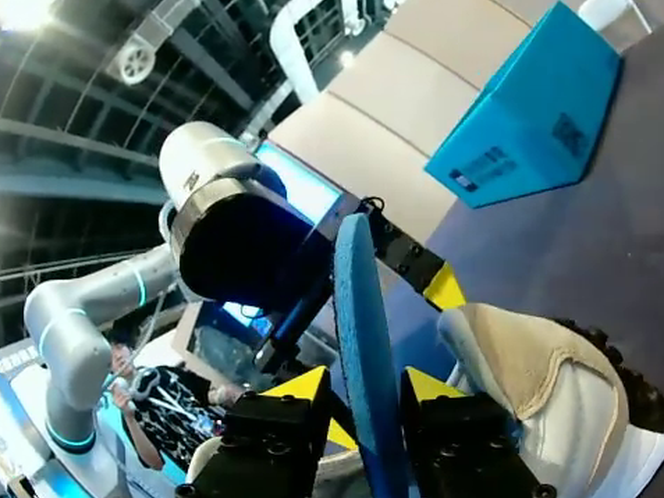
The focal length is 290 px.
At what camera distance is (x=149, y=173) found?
4.510 m

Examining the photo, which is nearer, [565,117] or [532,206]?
[565,117]

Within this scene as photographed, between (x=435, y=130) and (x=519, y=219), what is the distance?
1.975m

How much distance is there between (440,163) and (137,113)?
490.5 centimetres

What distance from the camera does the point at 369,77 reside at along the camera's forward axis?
81.31 inches

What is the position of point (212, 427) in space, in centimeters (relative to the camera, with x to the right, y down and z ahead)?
(-61.8, 85.9, 116.2)

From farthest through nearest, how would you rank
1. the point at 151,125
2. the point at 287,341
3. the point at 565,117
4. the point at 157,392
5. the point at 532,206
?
the point at 151,125 > the point at 157,392 > the point at 532,206 > the point at 565,117 > the point at 287,341

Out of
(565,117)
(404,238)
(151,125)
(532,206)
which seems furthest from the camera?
(151,125)

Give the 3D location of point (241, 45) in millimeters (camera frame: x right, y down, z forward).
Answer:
(-1675, -3517, 4018)

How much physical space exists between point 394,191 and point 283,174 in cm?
75.5

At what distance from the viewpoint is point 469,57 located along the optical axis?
5.980ft

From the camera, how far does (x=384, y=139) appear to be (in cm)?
204.8

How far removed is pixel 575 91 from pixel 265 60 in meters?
5.716

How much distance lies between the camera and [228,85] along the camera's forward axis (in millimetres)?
4468

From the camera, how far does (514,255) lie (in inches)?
11.87

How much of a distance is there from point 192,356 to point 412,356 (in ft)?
8.712

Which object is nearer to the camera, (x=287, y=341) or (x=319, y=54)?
(x=287, y=341)

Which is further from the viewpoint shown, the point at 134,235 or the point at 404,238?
the point at 134,235

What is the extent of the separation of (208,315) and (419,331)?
7.699ft

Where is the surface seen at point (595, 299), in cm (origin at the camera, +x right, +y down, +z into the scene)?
(18.4, 3.4, 14.2)

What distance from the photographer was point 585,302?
5.95 inches

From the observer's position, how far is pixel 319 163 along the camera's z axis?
6.299 feet

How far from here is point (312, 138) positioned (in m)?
1.966
